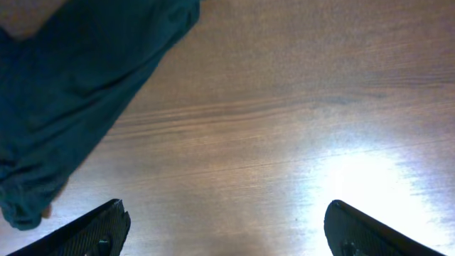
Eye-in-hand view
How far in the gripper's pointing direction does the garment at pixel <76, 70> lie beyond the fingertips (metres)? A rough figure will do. 0.27 m.
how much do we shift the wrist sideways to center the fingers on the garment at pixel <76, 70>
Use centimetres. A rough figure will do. Left: 23 cm.
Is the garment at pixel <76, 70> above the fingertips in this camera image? Yes.
